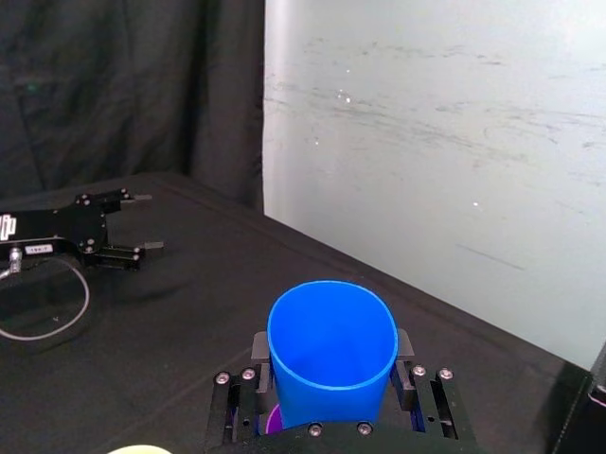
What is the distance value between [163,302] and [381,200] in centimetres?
52.1

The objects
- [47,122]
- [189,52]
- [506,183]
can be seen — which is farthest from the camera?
[189,52]

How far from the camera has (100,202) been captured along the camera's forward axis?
0.404m

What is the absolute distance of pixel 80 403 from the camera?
316 mm

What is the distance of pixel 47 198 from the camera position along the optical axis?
69.0cm

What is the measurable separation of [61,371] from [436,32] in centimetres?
71.5

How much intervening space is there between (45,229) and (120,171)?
490 mm

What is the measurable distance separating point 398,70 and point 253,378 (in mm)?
687

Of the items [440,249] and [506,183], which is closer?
[506,183]

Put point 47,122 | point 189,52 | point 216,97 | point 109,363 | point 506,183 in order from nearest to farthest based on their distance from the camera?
point 109,363 < point 506,183 < point 47,122 < point 189,52 < point 216,97

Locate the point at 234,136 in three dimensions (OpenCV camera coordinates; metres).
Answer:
(-0.173, -0.231, 0.891)

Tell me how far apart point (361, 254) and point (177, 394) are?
2.060ft

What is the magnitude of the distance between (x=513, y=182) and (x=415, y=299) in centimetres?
29.9

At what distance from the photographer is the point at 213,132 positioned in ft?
2.914

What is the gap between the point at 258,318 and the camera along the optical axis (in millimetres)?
427

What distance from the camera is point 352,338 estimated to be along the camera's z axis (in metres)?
0.188

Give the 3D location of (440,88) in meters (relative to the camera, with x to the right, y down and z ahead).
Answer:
(0.236, -0.255, 0.653)

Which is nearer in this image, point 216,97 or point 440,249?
point 440,249

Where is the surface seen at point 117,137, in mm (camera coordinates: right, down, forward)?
(-390, -197, 765)

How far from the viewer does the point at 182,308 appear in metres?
0.435

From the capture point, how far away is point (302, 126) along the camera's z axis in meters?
0.918

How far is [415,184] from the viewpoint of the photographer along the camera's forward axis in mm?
743

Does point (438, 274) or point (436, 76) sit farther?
point (438, 274)
